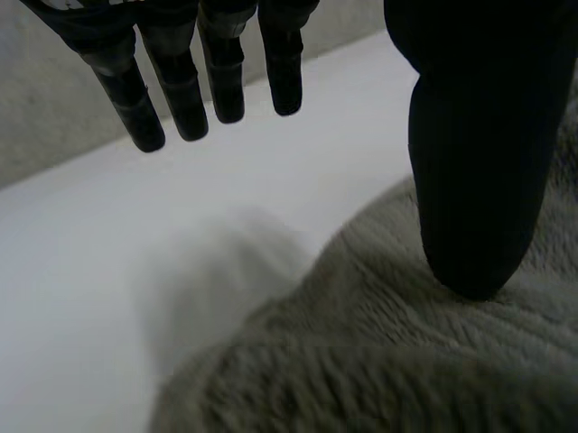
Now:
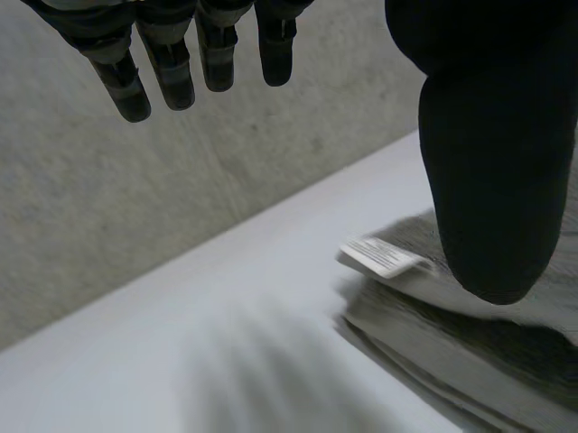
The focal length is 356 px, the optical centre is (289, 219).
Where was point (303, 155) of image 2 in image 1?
[254, 46]
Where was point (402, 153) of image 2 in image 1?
[353, 56]
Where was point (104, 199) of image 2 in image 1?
[28, 67]
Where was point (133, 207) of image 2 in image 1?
[63, 80]
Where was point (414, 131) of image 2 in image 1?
[370, 35]
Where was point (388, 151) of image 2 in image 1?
[341, 52]
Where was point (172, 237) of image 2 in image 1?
[110, 119]
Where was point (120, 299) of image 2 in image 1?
[55, 178]
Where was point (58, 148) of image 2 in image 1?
out of view
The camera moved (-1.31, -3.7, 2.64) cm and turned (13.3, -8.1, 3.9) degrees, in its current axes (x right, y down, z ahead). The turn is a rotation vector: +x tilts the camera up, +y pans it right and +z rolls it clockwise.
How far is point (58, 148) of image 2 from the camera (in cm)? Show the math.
Same point in image 1: out of view, so can't triangulate
Estimated depth ≈ 53.5 cm
